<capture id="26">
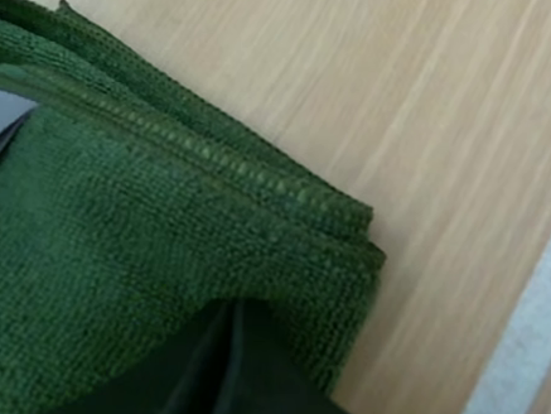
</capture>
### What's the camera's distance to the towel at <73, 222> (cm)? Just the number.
11.5

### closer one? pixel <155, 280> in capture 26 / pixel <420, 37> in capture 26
pixel <155, 280> in capture 26

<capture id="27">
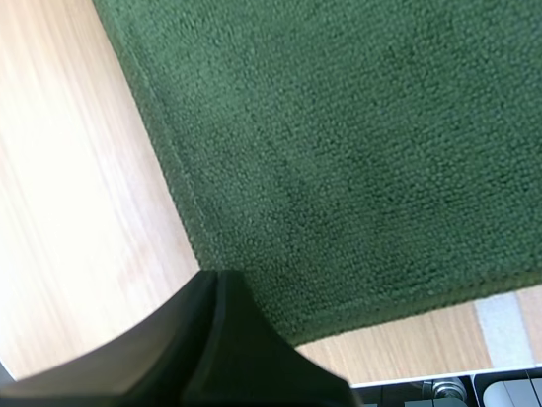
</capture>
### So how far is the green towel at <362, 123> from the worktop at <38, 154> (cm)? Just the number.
13.5

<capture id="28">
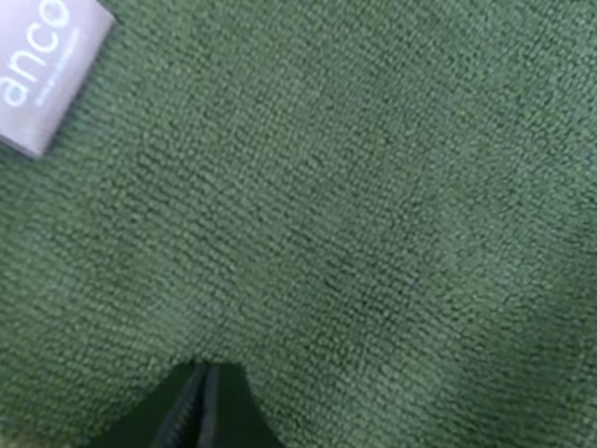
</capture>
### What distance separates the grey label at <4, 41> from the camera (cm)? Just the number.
9.9

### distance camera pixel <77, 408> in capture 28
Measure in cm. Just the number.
10.5

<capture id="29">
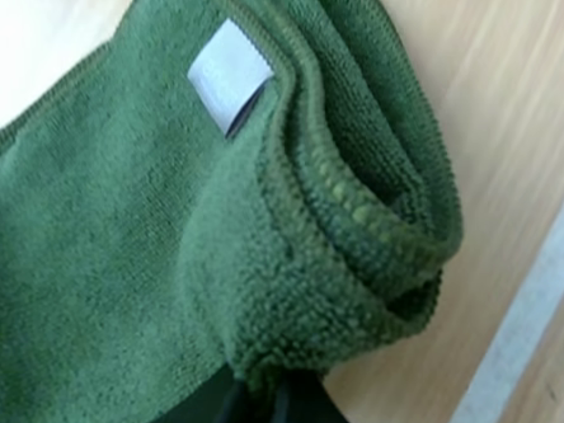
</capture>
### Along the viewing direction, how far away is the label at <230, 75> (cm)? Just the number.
15.3

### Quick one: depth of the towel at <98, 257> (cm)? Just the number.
17.4

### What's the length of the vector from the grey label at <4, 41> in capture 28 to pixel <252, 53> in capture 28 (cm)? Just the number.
5.0

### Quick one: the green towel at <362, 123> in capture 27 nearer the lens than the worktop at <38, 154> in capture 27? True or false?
true

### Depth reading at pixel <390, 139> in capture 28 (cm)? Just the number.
13.8

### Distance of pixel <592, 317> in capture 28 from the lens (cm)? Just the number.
14.3

